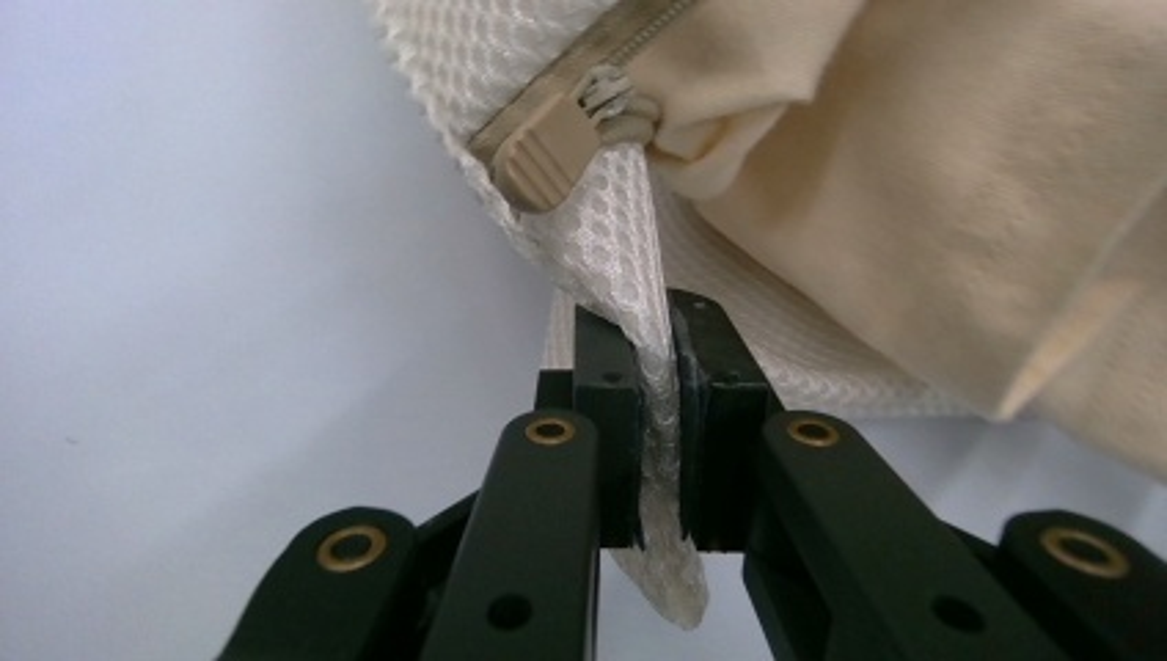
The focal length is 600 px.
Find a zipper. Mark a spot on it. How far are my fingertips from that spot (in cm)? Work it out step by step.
Where the fingertips would meet: pixel (634, 370), depth ~ 11.4 cm
Zipper: pixel (576, 111), depth ~ 8.6 cm
Forward = object depth - fingertip depth = 8.6 - 11.4 = -2.8 cm
Right of the fingertips ~ -1.1 cm
Down from the fingertips ~ -3.9 cm
Straight-line distance = sqrt(forward**2 + right**2 + down**2) = sqrt((-2.8)**2 + (-1.1)**2 + (-3.9)**2) = 4.9 cm
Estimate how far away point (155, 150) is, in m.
0.168
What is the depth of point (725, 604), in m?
0.124
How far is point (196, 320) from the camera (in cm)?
14.7
